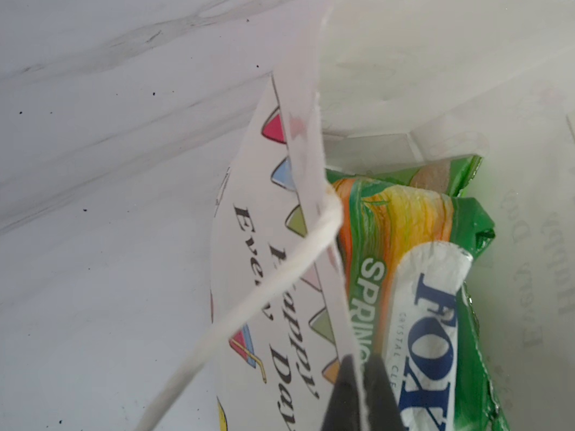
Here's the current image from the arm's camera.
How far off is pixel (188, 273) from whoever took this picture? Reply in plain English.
About 35.5 centimeters from the camera.
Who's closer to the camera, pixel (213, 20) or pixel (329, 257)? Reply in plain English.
Pixel (329, 257), I think.
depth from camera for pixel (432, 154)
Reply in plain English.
That's 22.8 centimeters.
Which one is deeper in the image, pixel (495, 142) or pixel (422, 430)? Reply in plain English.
pixel (495, 142)
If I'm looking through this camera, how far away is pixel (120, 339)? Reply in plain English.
Pixel (120, 339) sits about 33.9 centimeters away.
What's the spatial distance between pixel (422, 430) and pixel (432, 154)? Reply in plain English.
Somewhere around 15.2 centimeters.
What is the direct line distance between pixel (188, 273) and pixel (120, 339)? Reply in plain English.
They're about 6.6 centimeters apart.
